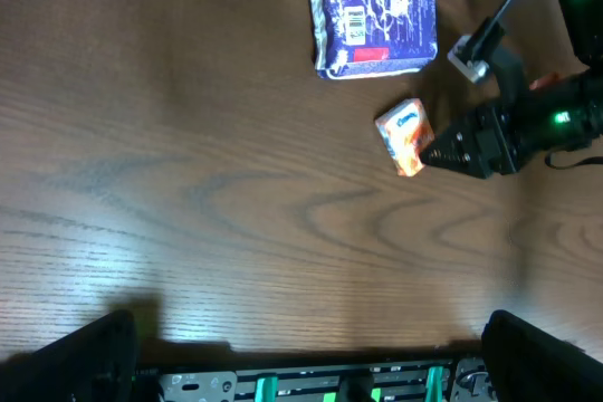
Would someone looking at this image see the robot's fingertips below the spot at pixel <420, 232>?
Yes.
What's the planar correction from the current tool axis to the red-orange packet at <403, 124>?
10.8 cm to the right, 3.0 cm down.
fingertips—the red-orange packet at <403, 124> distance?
35.4 cm.
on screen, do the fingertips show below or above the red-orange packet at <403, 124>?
Below.
